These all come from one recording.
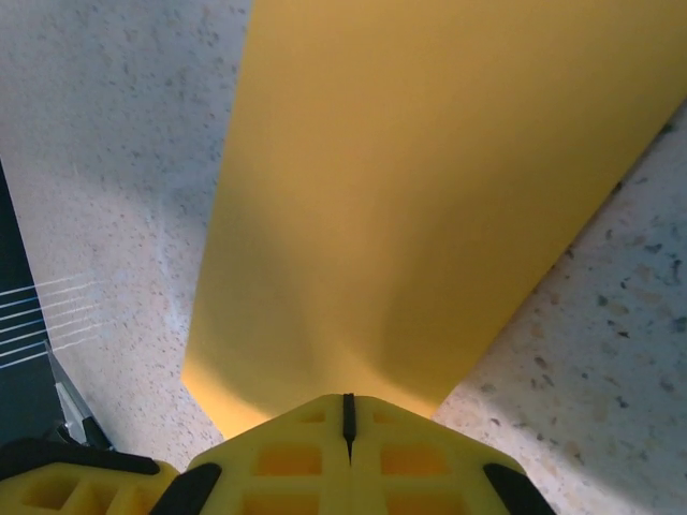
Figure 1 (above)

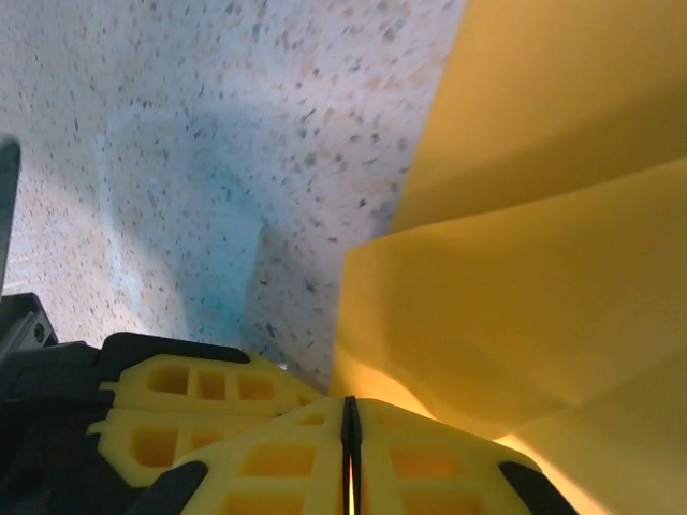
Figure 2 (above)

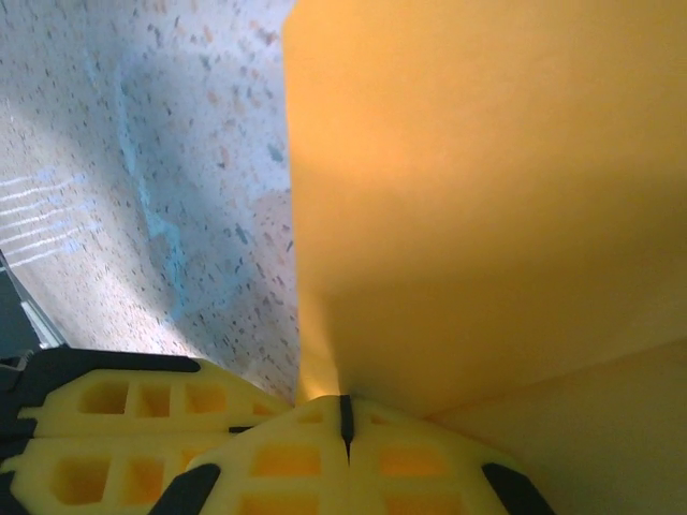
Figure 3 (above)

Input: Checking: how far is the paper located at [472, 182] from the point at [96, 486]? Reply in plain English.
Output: Approximately 9.5cm.
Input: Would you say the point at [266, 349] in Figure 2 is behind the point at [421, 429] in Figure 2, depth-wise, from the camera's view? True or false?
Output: True
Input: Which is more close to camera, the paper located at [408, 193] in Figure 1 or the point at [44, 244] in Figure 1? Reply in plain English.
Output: The paper located at [408, 193] in Figure 1 sits closer.
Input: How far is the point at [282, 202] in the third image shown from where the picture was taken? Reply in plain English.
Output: It's roughly 8.2cm from the lens.
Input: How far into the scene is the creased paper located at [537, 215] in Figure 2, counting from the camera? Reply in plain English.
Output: Close to 7.6cm.
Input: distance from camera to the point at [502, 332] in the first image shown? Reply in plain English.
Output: About 8.8cm.
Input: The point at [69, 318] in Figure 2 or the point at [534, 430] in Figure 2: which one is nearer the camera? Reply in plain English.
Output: The point at [534, 430] in Figure 2 sits closer.
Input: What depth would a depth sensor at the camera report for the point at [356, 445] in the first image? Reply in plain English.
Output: Maybe 6.8cm.
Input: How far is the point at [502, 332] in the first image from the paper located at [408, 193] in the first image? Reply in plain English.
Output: I'd say 3.6cm.
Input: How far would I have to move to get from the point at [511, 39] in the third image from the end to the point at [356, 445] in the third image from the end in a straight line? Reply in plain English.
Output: Straight line: 7.3cm.
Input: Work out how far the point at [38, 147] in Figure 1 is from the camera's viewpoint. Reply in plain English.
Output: About 35.8cm.
